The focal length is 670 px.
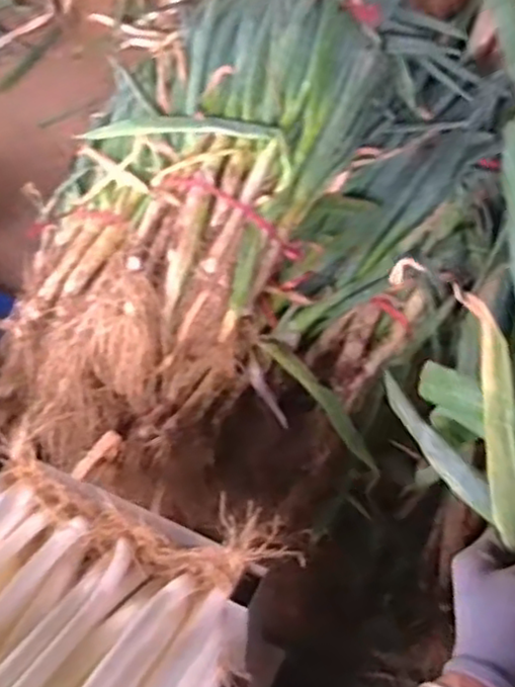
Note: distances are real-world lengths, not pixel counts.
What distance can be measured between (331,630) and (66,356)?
1.600 ft

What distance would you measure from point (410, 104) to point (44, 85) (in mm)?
996

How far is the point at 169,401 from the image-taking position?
2.817 feet

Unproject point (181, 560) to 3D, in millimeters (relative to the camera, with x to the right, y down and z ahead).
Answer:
(-69, 196, 601)

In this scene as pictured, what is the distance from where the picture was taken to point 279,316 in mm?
958

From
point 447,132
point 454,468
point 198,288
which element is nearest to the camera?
point 454,468

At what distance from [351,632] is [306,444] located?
0.803ft

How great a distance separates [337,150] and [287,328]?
287 millimetres

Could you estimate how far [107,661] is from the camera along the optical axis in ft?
1.673

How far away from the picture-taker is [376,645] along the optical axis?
0.844 meters

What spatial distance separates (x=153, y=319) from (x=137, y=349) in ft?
0.148

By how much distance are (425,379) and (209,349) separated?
0.378m

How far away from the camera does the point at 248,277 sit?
2.926 ft

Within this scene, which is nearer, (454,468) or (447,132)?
(454,468)

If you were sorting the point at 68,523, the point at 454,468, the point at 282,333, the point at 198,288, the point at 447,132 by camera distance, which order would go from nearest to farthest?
the point at 454,468
the point at 68,523
the point at 198,288
the point at 282,333
the point at 447,132

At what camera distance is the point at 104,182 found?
1016mm

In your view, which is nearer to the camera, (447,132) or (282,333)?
(282,333)

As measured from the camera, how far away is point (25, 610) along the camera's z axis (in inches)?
22.58

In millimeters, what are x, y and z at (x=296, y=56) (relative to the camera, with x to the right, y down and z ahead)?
(53, -395, 953)

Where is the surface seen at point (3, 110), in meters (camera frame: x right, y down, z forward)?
(-0.620, -0.567, 1.628)

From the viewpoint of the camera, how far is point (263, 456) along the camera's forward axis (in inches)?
36.24

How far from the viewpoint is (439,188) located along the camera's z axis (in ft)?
3.479

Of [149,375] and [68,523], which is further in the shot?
[149,375]
